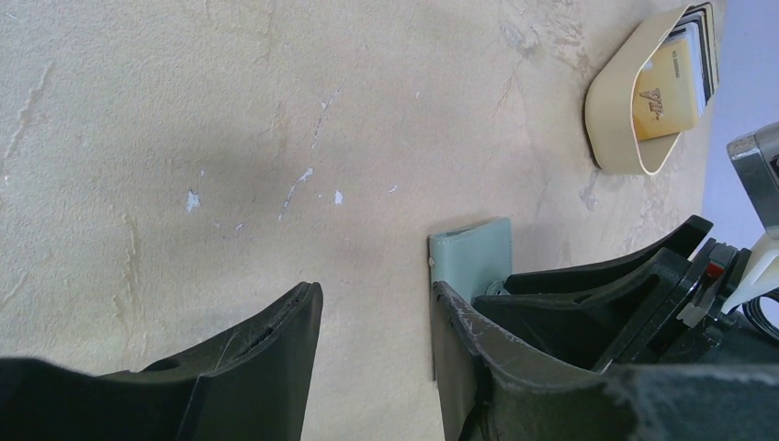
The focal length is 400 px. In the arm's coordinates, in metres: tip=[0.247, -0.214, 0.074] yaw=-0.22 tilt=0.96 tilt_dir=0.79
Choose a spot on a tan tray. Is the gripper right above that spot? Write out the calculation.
Tan tray: at (626, 155)
Where the gripper would land: (299, 266)
Offset right in the picture ≈ 0.284 m
Offset up in the picture ≈ 0.074 m
Picture right, in the arm's axes = (cos(yaw), sin(yaw)) = (cos(-0.22), sin(-0.22)) = (0.976, -0.218)
Picture up, in the arm's axes = (-sin(yaw), cos(yaw)) = (0.218, 0.976)
Move = offset right · picture right + offset up · picture up = 0.284 · (0.976, -0.218) + 0.074 · (0.218, 0.976) = (0.293, 0.010) m
Goal = tip + move = (0.247, -0.214) + (0.293, 0.010) = (0.540, -0.204) m
Distance to move = √(0.293² + 0.010²) = 0.293 m
Lined up (within 0.02 m)? 0.293 ≥ 0.02, so no
